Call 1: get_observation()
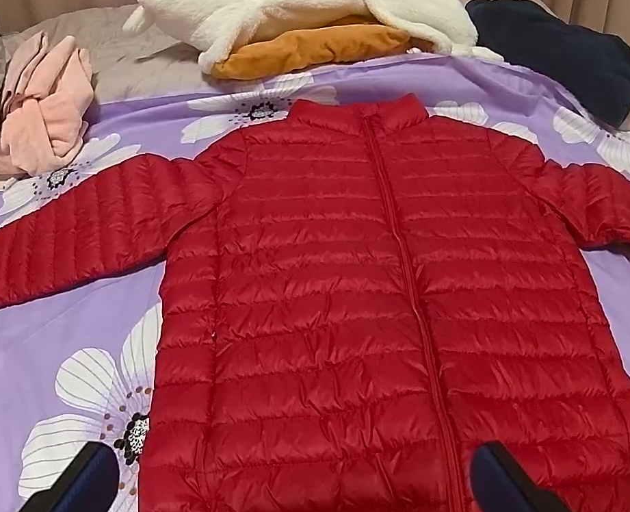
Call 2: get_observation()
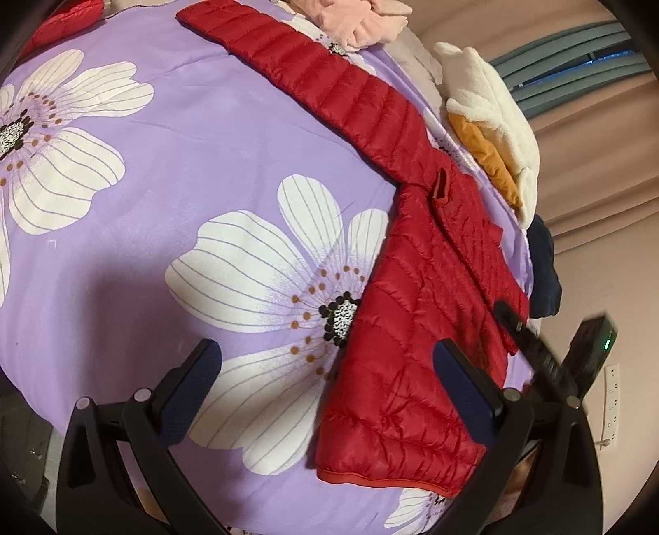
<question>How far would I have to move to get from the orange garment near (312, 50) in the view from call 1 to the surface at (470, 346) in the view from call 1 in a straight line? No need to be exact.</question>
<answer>Just about 49 centimeters.</answer>
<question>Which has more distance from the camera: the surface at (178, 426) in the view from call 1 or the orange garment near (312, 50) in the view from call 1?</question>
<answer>The orange garment near (312, 50) in the view from call 1 is deeper.</answer>
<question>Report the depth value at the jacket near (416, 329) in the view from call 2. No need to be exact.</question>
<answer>Roughly 21 centimeters.</answer>
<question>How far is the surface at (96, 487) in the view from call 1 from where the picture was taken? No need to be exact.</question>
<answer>The depth is 8 centimeters.</answer>
